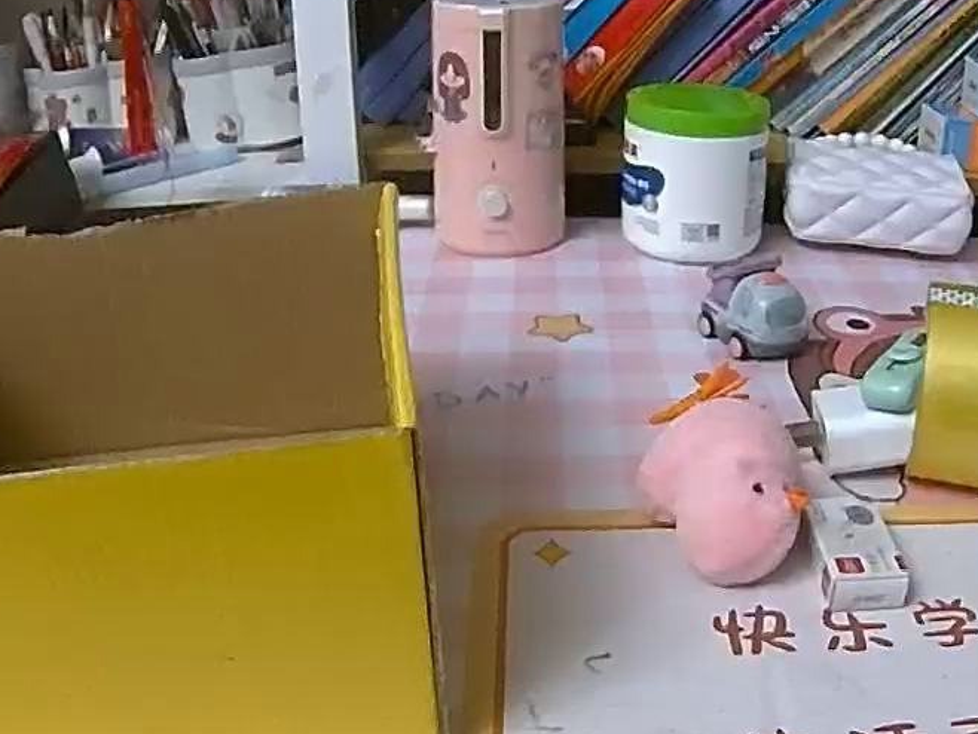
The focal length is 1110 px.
After spinning the image half a turn, is the green-lidded white jar at 697,138 on the left-hand side?

Yes

If every pixel's y is replaced by the image height minus y, which side of the pink cylinder at 491,37 does the white quilted pouch at 871,192 land on, left or right?

Right

Compared with the white quilted pouch at 871,192, does the pink cylinder at 491,37 have more room between it and the photo's top edge?

No

If you guide a person facing the camera toward the yellow cardboard box at 54,507 by clock directions, with 12 straight ahead, is it closer to 9 o'clock or 3 o'clock?

3 o'clock

If a printed copy of the photo were rotated by 180 degrees twice, where would the white quilted pouch at 871,192 be, right or left?

Right

Sweeping your gaze up the frame from its lower edge, which would you notice first, the white quilted pouch at 871,192 or the pink cylinder at 491,37?

The white quilted pouch

